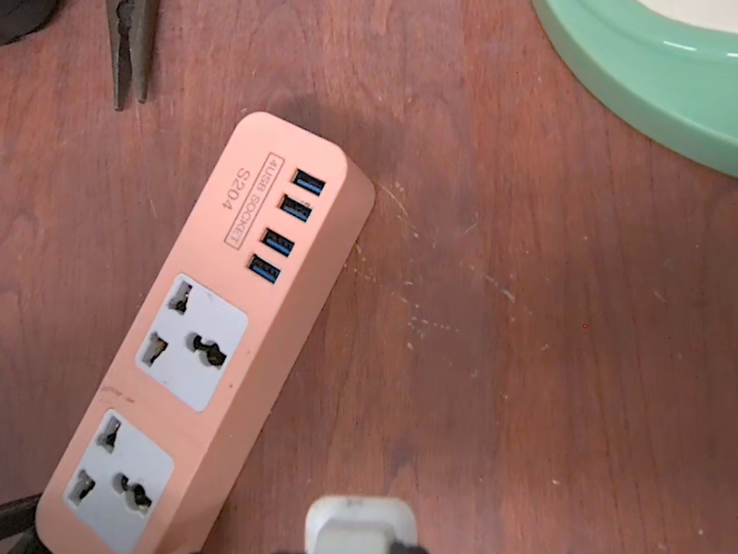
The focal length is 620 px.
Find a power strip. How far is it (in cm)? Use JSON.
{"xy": [137, 489], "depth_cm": 21.5}
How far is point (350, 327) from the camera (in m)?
0.231
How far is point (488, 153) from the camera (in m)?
0.230
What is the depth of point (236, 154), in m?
0.227
